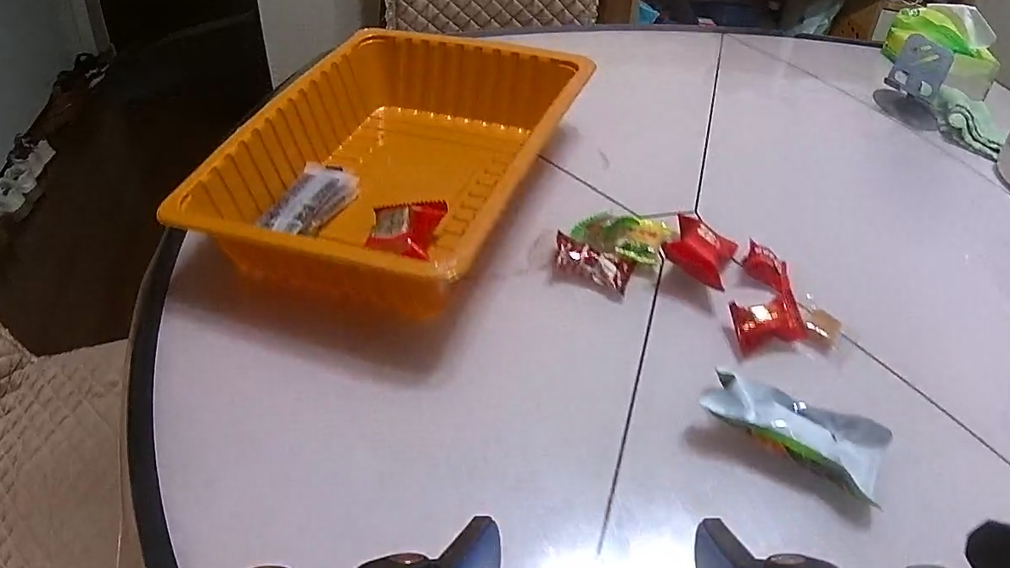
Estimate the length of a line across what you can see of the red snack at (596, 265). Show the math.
Actual size: about 5.0 cm
Edges: (556, 248), (628, 279)
Size in pixels = sqrt((628 - 556)^2 + (279 - 248)^2) = 78 px
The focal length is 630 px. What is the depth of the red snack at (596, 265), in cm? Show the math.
Distance from the camera = focal length * actual size / size in pixels = 630 * 5.0 / 78 = 40.4 cm
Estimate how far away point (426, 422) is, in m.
0.328
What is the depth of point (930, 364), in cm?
39.7
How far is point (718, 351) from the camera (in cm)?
38.0
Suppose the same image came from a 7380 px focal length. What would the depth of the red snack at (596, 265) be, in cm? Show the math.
Distance from the camera = focal length * actual size / size in pixels = 7380 * 5.0 / 78 = 473.1 cm
